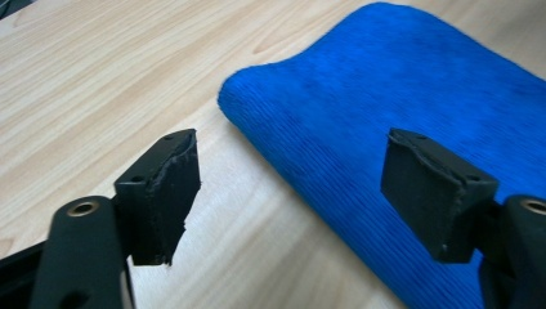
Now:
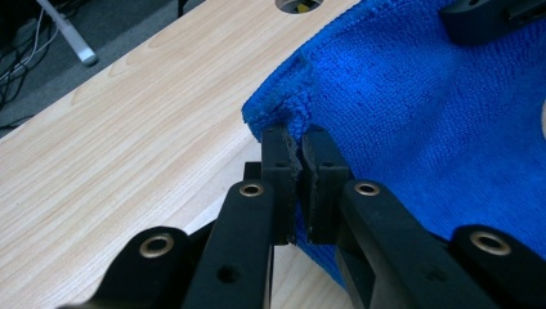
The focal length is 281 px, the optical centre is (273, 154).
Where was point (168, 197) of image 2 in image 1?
[122, 122]
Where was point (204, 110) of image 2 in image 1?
[168, 35]
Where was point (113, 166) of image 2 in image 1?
[61, 91]
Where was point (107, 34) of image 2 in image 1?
out of view
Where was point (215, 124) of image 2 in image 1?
[180, 49]
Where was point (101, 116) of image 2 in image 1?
[49, 39]
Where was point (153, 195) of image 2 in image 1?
[106, 119]
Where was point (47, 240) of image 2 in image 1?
out of view
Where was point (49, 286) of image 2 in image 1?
out of view
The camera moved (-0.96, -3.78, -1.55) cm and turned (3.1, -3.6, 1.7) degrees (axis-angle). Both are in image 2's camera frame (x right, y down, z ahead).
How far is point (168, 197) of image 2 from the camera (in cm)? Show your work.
Match in image 1: (122, 122)
Lens distortion: small
With the camera's turn undone = (122, 122) rotated by (-3.1, 3.6, -1.7) degrees = (144, 142)
Parallax in y = 142 − 197 = -55 px
Pixels from centre = 142 − 154 = -12 px
Depth = (focal length × move down − pixels from centre × move ahead) ÷ parallax = (281 × (-3.78) − (-12) × (-1.55)) ÷ (-55) = (-1062.18 − 18.6) ÷ (-55) = -1080.78 ÷ (-55) = 19.7 cm
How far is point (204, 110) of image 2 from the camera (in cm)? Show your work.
Match in image 1: (168, 35)
Lens distortion: small
With the camera's turn undone = (168, 35) rotated by (-3.1, 3.6, -1.7) degrees = (187, 58)
Parallax in y = 58 − 110 = -52 px
Pixels from centre = 58 − 154 = -96 px
Depth = (focal length × move down − pixels from centre × move ahead) ÷ parallax = (281 × (-3.78) − (-96) × (-1.55)) ÷ (-52) = (-1062.18 − 148.8) ÷ (-52) = -1210.98 ÷ (-52) = 23.3 cm
